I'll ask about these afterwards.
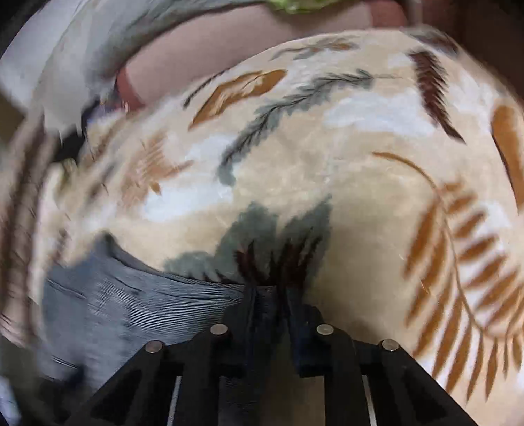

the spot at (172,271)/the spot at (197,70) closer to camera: spot at (172,271)
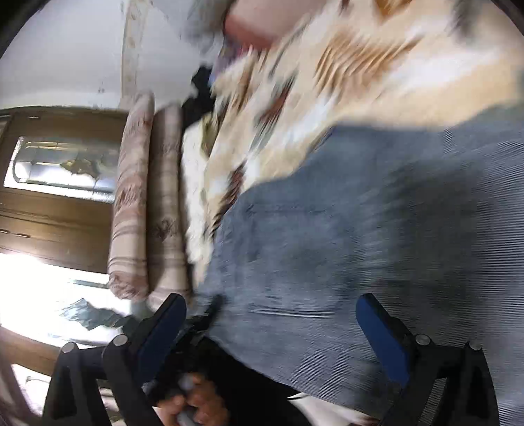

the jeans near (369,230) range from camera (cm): 14.2
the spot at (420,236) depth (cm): 10.7
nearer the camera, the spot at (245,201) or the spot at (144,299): spot at (245,201)
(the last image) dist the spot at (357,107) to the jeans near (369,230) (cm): 12.7
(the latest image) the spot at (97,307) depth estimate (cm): 87.7
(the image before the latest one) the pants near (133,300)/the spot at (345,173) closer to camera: spot at (345,173)
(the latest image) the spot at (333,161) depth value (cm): 16.9
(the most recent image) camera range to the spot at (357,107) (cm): 18.1
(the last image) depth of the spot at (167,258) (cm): 50.4
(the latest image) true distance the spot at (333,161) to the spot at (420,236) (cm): 9.3
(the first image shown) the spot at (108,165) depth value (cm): 35.4
